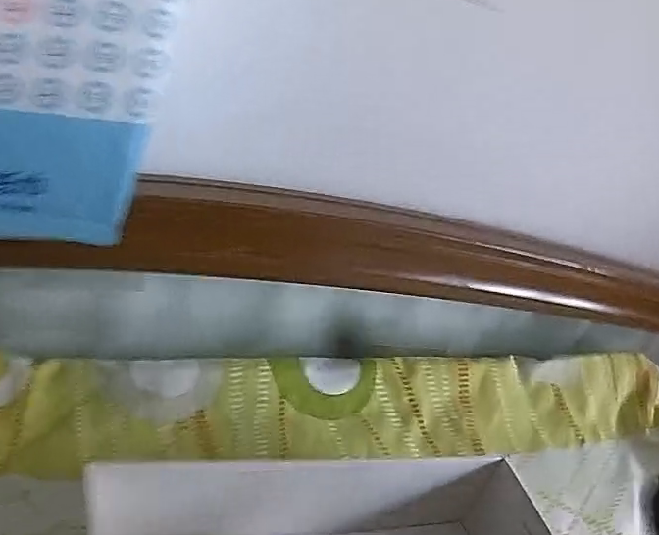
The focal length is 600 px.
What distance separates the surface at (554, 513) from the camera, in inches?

12.1 in

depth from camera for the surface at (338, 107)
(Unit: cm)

31.2 cm

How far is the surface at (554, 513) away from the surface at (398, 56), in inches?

10.3 in

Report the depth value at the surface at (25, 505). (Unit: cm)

20.7 cm

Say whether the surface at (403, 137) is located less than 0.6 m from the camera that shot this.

yes

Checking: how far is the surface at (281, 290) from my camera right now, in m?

0.347 m

